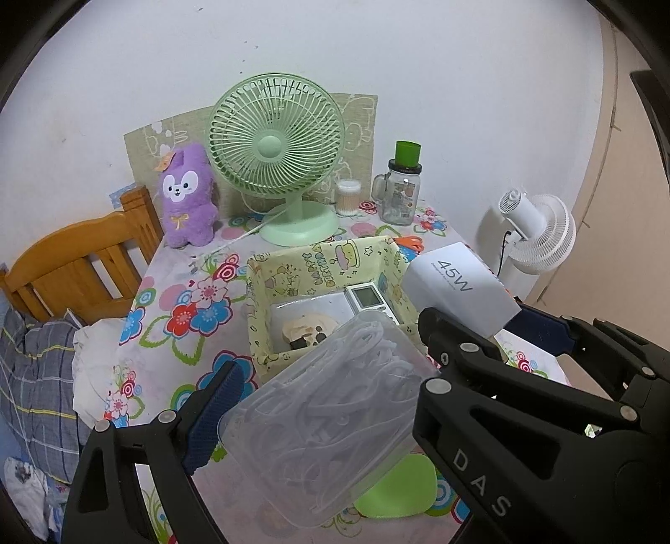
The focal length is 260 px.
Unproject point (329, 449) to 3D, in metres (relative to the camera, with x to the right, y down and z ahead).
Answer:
(-0.003, 0.060, 0.085)

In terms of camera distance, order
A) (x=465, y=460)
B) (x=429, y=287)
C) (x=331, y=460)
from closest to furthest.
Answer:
(x=465, y=460)
(x=331, y=460)
(x=429, y=287)

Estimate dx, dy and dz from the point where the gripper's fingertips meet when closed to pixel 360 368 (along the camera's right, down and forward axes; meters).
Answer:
(0.009, -0.004, -0.028)

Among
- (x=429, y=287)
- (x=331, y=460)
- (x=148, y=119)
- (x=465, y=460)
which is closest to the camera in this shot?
(x=465, y=460)

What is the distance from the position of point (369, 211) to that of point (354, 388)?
1.837 feet

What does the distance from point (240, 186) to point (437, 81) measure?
1.760ft

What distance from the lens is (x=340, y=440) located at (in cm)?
8.7

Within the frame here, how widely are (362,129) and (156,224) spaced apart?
21.70 inches

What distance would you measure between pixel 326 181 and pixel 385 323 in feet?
1.841

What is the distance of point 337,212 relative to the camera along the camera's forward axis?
23.24 inches

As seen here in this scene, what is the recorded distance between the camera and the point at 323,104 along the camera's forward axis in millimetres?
288

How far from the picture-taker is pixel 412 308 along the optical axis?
1.002 ft

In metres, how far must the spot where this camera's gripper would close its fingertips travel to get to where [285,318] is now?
0.234

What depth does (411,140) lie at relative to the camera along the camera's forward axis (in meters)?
0.554

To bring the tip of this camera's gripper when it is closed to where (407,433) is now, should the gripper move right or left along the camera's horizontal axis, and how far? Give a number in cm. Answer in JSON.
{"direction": "right", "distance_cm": 2.7}

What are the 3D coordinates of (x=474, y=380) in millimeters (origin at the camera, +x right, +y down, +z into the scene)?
(45, 29, 73)

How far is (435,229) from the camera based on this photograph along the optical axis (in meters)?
0.552

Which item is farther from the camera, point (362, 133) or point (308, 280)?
point (362, 133)

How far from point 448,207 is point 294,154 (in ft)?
1.891

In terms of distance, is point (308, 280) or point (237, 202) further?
point (237, 202)

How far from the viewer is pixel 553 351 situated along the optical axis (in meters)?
0.096

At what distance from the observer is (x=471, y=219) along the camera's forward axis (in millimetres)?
784

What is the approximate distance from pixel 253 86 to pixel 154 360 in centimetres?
41.5

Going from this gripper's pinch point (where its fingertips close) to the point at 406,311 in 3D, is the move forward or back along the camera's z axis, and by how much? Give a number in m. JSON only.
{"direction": "forward", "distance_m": 0.190}

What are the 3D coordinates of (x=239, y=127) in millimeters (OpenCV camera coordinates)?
(-140, -234, 289)

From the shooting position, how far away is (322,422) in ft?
0.297

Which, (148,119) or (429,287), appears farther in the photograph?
(148,119)
